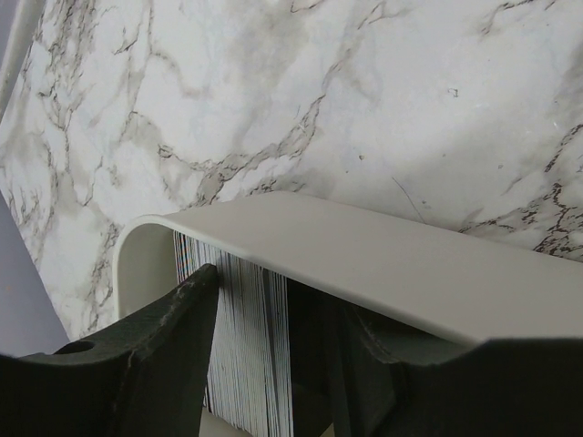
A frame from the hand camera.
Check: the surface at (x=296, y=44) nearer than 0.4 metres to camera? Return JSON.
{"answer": true}
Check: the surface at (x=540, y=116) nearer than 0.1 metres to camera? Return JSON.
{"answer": false}
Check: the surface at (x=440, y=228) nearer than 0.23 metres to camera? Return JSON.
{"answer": true}
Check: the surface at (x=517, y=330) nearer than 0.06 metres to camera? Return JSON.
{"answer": false}
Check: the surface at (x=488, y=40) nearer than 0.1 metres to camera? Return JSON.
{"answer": false}
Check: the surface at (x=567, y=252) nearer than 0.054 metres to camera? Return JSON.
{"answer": false}
